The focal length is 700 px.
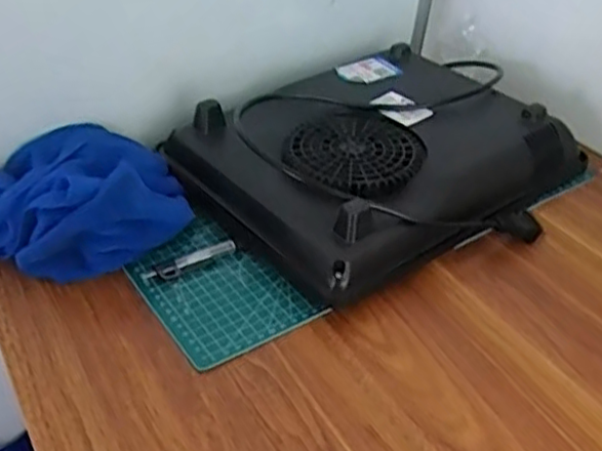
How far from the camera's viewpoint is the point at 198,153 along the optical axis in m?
0.669

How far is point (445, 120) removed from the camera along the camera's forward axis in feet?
2.228

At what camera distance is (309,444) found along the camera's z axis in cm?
45.9

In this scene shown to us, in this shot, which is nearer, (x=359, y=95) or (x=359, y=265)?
(x=359, y=265)

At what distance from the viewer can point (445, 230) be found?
1.944 ft

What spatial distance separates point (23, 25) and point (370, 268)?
11.93 inches

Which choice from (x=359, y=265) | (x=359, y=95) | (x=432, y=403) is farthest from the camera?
(x=359, y=95)

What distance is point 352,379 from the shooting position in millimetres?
496

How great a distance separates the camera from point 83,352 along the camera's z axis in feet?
1.709

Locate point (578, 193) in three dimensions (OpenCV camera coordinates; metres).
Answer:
(0.269, -0.031, 0.682)

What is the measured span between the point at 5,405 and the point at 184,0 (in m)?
0.643

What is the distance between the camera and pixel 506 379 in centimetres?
49.8

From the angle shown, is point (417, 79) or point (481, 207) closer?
point (481, 207)

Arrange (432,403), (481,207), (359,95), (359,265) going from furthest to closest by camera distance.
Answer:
(359,95) > (481,207) > (359,265) > (432,403)

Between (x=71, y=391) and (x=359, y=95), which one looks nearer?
(x=71, y=391)

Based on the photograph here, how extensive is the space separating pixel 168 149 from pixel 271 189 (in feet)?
0.432

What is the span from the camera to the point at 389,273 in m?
0.572

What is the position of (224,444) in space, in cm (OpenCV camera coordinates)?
(-5.0, 14.3, 45.7)

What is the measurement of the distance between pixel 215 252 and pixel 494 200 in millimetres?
251

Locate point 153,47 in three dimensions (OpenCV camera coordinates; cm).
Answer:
(-14.3, -17.2, 67.7)

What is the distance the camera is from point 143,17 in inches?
24.24

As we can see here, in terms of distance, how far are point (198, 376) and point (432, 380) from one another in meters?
0.166

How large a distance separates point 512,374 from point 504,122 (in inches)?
10.67
